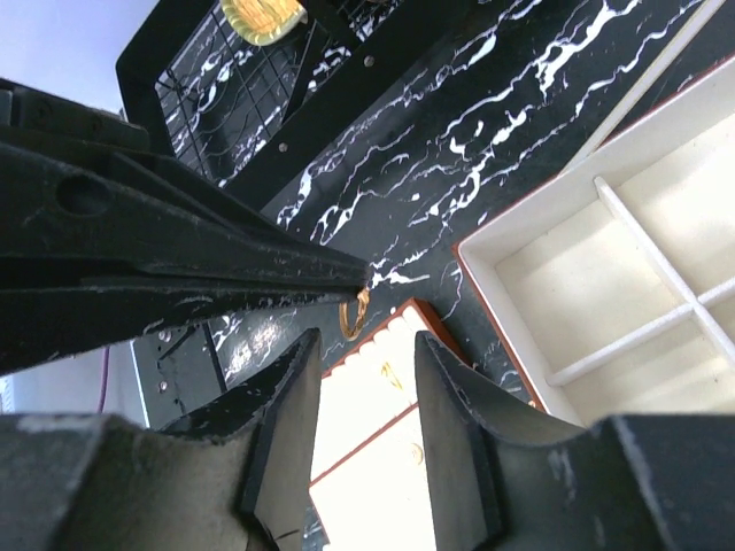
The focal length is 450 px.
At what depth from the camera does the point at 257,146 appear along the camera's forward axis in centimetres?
47.2

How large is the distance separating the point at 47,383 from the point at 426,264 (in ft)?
2.048

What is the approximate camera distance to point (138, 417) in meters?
0.509

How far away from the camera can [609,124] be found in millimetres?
205

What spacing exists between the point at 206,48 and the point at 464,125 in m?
0.395

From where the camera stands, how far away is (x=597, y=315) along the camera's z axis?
0.858 ft

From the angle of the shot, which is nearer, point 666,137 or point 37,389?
point 666,137

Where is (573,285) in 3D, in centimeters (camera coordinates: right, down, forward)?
(12.2, 0.3, 27.2)

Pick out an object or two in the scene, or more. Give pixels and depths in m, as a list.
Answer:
- cream tray (368,448): 0.313 m

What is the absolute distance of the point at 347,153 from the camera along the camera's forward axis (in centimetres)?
40.1

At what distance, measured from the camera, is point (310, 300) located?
0.129 m

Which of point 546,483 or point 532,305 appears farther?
point 532,305

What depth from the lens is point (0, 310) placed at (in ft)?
0.274

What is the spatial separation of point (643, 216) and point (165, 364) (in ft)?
1.544

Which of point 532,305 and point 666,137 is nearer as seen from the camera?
point 666,137

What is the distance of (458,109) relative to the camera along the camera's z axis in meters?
0.344

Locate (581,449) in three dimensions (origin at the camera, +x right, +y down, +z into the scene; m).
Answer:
(0.017, 0.014, 0.037)

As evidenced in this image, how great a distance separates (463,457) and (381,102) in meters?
0.368
